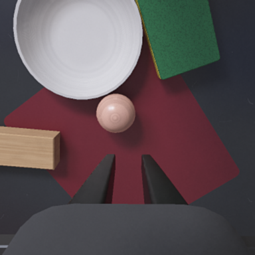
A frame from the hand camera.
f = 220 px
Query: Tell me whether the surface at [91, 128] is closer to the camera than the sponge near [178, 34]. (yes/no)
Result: no
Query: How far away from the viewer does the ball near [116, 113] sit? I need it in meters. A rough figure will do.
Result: approximately 0.24 meters
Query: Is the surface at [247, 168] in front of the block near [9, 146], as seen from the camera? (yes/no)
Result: no
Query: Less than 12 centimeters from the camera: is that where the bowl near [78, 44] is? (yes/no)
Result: no
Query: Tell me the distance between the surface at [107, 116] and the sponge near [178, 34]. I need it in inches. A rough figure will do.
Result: approximately 5 inches
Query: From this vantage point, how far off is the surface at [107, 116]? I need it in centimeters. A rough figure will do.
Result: approximately 24 centimeters
